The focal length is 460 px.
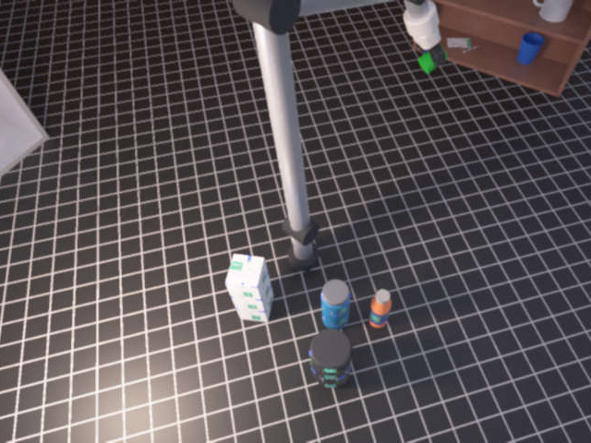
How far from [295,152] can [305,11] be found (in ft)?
0.818

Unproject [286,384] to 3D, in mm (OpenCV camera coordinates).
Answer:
(-19, 364, 1025)

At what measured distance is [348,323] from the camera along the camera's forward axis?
109.3 centimetres

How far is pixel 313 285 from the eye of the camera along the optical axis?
1.156 meters

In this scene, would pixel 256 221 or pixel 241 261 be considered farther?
pixel 256 221

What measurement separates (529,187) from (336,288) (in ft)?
2.320

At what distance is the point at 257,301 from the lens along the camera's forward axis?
101.2 centimetres

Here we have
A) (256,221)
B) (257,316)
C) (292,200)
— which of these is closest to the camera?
(292,200)

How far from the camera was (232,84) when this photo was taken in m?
1.606

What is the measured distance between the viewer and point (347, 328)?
1.087 meters

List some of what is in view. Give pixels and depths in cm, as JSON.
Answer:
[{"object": "jar", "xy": [331, 357], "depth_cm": 90.5}, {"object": "box", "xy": [250, 287], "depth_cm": 95.6}, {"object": "bottle", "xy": [379, 308], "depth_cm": 100.0}]

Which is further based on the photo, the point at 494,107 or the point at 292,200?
the point at 494,107

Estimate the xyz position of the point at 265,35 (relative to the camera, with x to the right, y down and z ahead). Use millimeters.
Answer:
(-40, -249, 618)

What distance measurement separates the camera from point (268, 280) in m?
1.058

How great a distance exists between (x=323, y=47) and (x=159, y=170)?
30.28 inches

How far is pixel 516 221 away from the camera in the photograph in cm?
122.3

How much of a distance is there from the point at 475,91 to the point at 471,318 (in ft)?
2.731

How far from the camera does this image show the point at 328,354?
909 mm
